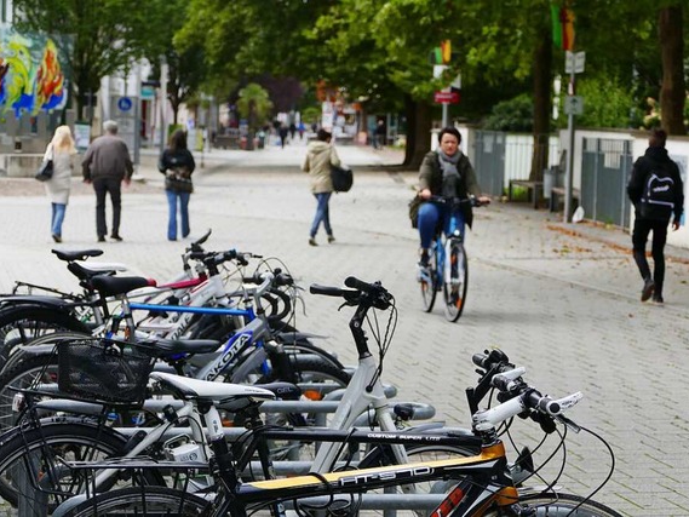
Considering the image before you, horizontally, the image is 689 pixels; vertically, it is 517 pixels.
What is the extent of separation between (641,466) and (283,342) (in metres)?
1.90

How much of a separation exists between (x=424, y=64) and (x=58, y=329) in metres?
36.9

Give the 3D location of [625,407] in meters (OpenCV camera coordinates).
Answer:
(1.66, 0.88, 10.05)

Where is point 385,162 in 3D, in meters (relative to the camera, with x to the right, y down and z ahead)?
(1.60, -3.72, 66.25)

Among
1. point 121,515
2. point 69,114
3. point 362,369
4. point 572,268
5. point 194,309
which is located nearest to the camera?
point 121,515

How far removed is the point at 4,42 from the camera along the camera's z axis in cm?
4750

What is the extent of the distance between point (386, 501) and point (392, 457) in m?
0.29

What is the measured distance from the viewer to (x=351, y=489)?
4.34m

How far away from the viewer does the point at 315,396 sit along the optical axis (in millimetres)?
7180

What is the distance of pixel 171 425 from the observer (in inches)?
193

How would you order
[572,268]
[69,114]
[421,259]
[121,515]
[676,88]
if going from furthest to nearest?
[69,114], [676,88], [572,268], [421,259], [121,515]

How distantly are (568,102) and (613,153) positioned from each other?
1.27m

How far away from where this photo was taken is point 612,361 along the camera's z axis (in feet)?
40.0

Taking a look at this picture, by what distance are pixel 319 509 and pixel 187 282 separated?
4.08 metres

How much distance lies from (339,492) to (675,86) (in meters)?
22.6

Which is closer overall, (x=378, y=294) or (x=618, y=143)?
(x=378, y=294)

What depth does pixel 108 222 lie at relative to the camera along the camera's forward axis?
2642 cm

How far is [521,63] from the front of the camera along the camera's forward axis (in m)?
31.3

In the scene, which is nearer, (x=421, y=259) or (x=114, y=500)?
(x=114, y=500)

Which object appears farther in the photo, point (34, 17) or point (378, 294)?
point (34, 17)

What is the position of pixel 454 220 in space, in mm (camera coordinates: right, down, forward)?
(978, -333, 15109)

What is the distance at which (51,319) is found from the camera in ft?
24.7

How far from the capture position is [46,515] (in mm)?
5270
